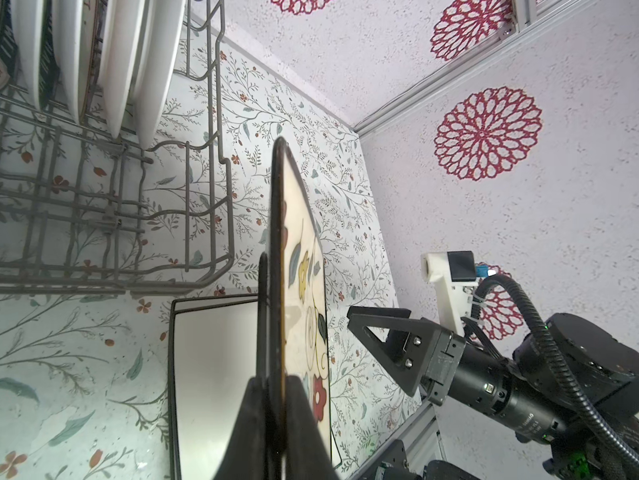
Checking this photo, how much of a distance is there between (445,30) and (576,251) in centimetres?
51.2

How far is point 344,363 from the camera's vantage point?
0.500m

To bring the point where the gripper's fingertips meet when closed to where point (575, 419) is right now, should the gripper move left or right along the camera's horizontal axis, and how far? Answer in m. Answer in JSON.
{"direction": "right", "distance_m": 0.241}

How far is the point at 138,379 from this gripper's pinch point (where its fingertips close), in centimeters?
22.7

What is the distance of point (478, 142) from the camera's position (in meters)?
0.730

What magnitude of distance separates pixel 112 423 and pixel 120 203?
0.634ft

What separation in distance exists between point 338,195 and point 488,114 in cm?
41.1

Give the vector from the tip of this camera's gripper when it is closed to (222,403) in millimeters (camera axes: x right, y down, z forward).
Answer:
(-85, 107, 171)

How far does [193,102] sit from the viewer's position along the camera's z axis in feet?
1.236

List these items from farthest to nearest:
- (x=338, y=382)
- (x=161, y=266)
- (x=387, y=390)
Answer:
(x=387, y=390)
(x=338, y=382)
(x=161, y=266)

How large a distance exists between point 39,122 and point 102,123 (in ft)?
0.191

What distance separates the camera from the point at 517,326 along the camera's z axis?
0.666 metres

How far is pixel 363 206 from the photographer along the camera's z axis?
2.439ft

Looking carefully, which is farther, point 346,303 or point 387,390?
point 387,390

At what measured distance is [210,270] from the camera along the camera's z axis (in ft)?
1.081

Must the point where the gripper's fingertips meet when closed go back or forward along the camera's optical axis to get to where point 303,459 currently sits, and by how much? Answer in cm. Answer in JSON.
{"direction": "back", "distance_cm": 3.3}

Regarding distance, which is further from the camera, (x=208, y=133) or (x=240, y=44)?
(x=240, y=44)

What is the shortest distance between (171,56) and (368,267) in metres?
0.570

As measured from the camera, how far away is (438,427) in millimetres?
741

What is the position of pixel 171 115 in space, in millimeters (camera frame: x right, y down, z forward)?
(-204, -160, 341)

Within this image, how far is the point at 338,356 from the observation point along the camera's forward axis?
490 millimetres

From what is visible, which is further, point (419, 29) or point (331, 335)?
point (419, 29)

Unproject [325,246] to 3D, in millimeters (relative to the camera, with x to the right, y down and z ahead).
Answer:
(6, 12, 551)

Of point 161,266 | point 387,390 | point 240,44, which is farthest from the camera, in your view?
point 387,390

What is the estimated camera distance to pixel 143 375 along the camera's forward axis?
0.240 m

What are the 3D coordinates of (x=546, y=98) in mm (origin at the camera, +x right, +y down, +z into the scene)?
(479, -284, 662)

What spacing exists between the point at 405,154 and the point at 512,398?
66.5 centimetres
